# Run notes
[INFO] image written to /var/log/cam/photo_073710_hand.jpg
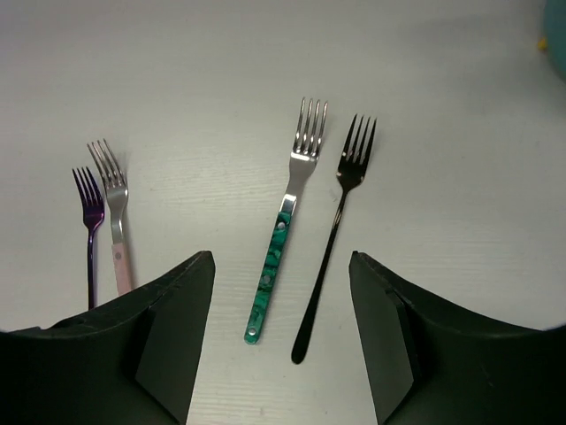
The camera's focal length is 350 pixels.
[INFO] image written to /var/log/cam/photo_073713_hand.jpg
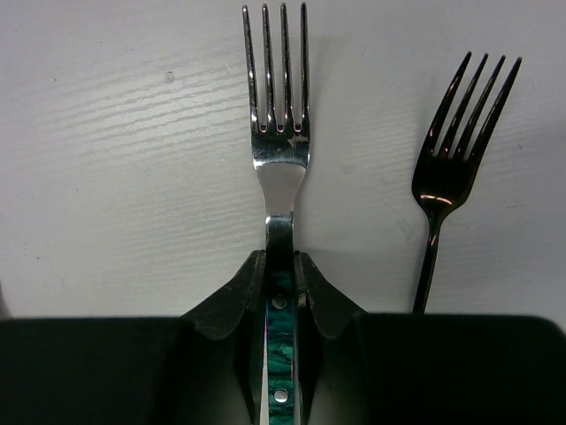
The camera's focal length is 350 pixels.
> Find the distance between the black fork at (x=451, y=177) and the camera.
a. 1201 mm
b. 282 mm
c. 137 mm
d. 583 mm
c
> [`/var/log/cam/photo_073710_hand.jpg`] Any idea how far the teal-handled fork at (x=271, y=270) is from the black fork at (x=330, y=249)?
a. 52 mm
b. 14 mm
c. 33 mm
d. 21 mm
a
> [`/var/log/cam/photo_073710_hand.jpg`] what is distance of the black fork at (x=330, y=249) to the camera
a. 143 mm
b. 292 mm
b
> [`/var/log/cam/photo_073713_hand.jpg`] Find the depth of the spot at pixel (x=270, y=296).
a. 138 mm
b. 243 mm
a
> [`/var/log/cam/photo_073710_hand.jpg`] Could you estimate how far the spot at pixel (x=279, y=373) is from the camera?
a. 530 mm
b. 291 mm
b
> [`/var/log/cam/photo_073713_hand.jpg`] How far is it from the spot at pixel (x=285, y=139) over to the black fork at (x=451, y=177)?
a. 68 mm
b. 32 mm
a
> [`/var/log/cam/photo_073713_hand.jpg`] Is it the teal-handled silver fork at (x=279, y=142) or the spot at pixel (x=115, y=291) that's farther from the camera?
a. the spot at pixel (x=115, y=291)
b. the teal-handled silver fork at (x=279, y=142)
a
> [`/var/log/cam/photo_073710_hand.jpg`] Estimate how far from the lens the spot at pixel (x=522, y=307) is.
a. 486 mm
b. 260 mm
b
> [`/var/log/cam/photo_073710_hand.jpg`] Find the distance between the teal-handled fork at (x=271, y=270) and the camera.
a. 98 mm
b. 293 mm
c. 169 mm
b
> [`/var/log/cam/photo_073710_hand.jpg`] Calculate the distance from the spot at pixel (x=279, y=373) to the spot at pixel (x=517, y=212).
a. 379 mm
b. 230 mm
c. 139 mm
b
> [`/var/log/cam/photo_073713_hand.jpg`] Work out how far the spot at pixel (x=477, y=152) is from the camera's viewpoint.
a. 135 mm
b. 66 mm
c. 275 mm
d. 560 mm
a
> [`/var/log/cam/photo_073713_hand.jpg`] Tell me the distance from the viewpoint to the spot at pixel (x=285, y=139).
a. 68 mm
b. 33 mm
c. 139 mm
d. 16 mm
c
